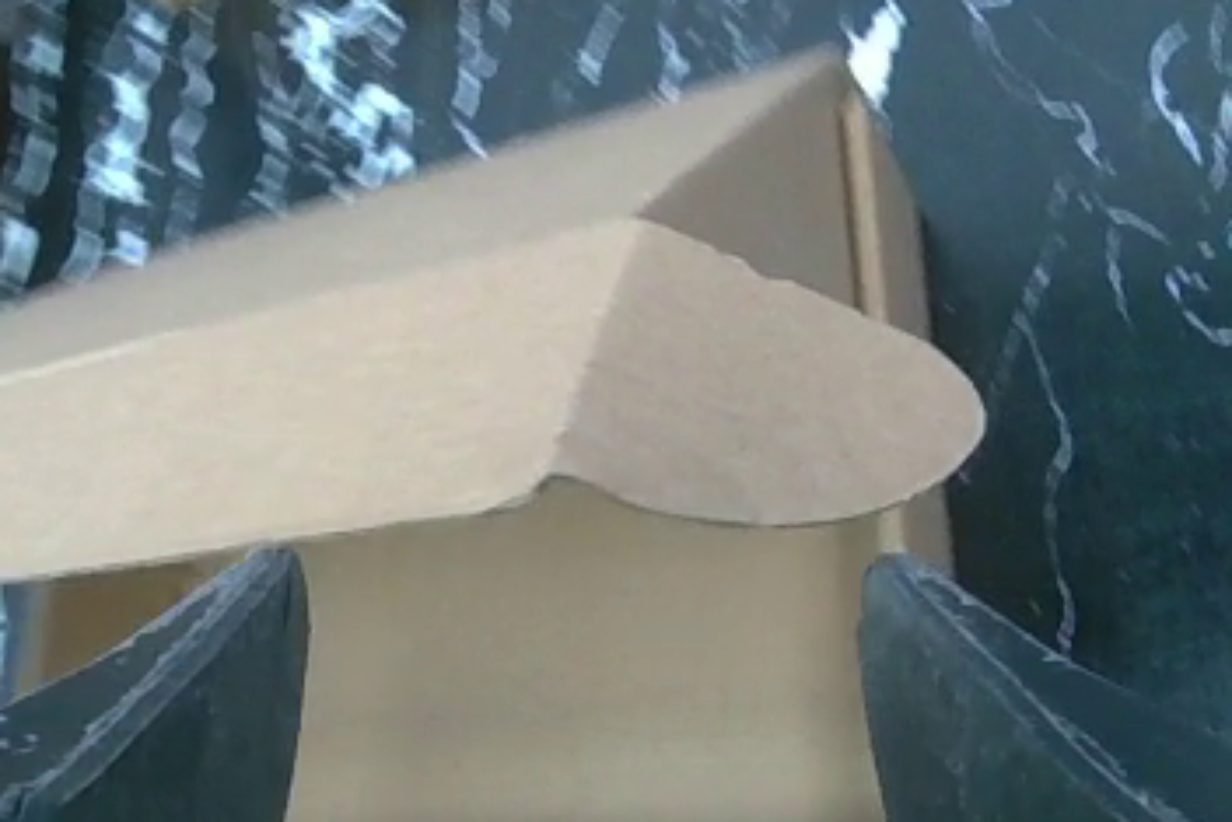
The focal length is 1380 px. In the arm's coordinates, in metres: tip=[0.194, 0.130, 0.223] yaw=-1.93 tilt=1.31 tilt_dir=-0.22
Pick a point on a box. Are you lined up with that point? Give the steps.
Box: pixel (575, 411)
Where the gripper would land, going straight down: (1023, 806)
Offset right in the picture ≈ -0.002 m
Offset up in the picture ≈ 0.023 m
Picture right, in the arm's axes = (cos(yaw), sin(yaw)) = (cos(-1.93), sin(-1.93)) = (-0.352, -0.936)
Picture up, in the arm's axes = (-sin(yaw), cos(yaw)) = (0.936, -0.352)
Move = offset right × picture right + offset up × picture up = -0.002 × (-0.352, -0.936) + 0.023 × (0.936, -0.352) = (0.022, -0.006) m
New position = tip + move = (0.194, 0.130) + (0.022, -0.006) = (0.216, 0.124) m
Distance to move = √(0.022² + (-0.006)²) = 0.023 m
Lined up (within 0.02 m)? 0.023 ≥ 0.02, so no
